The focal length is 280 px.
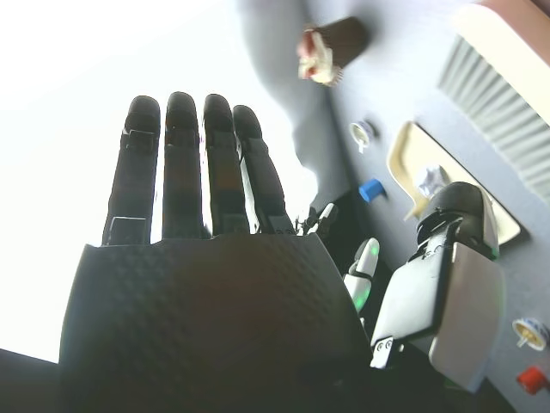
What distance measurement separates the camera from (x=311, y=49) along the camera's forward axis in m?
0.307

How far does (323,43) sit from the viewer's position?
29.5 centimetres

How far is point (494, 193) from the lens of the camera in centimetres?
30.1

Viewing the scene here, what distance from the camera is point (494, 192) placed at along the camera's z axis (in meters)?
0.300
